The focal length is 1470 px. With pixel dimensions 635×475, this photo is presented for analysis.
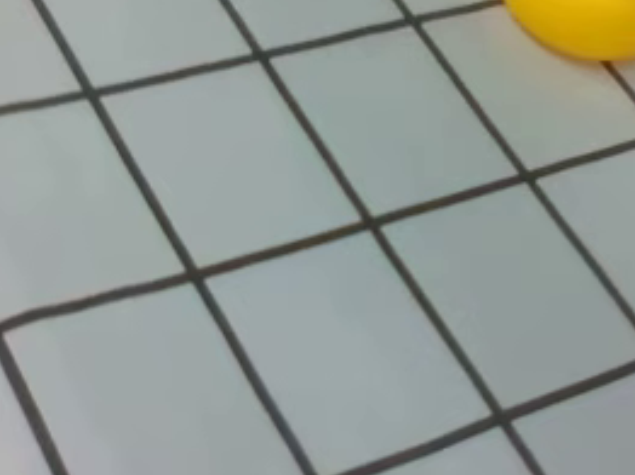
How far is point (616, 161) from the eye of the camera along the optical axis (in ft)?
1.063

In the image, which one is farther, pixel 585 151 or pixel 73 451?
pixel 585 151

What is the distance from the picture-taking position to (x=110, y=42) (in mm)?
308

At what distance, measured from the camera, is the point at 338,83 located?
0.318m

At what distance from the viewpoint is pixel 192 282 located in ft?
0.899

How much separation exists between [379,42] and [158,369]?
0.104 m

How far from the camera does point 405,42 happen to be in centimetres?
33.1

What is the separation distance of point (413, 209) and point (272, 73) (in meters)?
0.044

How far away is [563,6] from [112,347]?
0.134m

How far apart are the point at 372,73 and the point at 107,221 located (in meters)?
0.075

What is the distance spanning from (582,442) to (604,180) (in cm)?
6.9

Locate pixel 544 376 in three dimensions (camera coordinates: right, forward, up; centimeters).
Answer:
(4.3, 28.1, -2.6)

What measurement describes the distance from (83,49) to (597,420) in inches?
5.03

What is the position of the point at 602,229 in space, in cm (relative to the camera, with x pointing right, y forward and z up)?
(6.0, 31.0, 0.2)

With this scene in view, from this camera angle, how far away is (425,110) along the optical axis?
319mm

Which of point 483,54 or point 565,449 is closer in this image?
point 565,449

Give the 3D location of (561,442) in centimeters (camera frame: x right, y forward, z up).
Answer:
(4.5, 27.3, -3.8)

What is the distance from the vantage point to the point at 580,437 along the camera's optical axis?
275 millimetres

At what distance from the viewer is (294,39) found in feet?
1.058

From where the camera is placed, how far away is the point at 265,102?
30.8 centimetres
